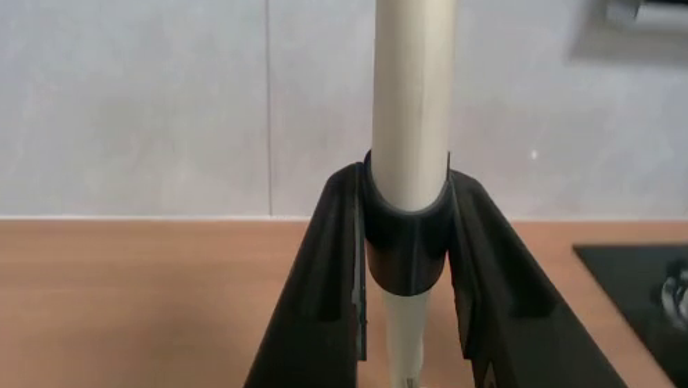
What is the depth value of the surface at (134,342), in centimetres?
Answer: Its depth is about 51.2 cm.
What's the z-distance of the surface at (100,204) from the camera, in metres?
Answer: 0.689 m or so.
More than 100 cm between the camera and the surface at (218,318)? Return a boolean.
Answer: false
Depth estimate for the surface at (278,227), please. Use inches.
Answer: The surface at (278,227) sits about 27.7 in away.
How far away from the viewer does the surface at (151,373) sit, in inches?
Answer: Depth: 19.1 in.
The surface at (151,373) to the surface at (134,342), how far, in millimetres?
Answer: Straight line: 47 mm.
